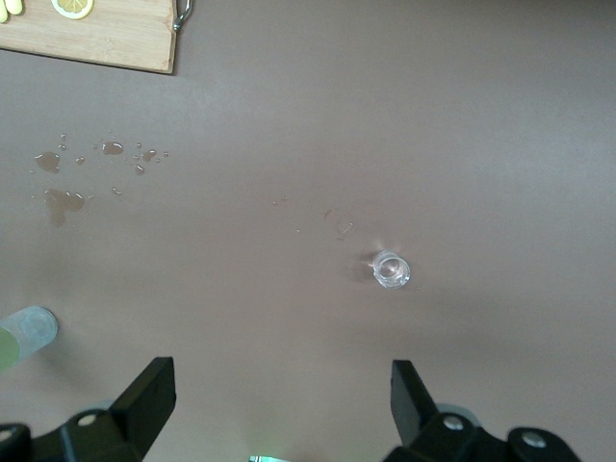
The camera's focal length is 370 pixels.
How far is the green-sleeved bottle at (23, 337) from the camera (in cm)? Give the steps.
True size ~ 7.0 cm
Endpoints: (10, 316), (33, 353)
Size in the image = sqrt((33 - 10)**2 + (353 - 316)**2) = 44 px
Depth = focal length * true size / size in the image = 370 * 7.0 / 44 = 58.9 cm
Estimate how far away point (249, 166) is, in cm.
59.0
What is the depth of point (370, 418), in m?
0.65
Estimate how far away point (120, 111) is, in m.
0.58
